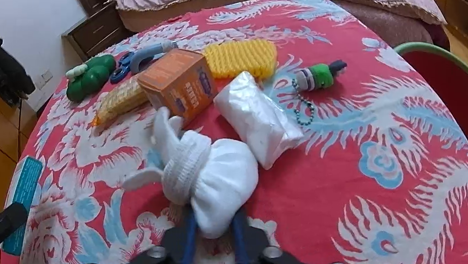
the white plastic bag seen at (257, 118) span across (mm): 33
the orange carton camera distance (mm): 156
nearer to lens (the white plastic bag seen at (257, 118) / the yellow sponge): white plastic bag
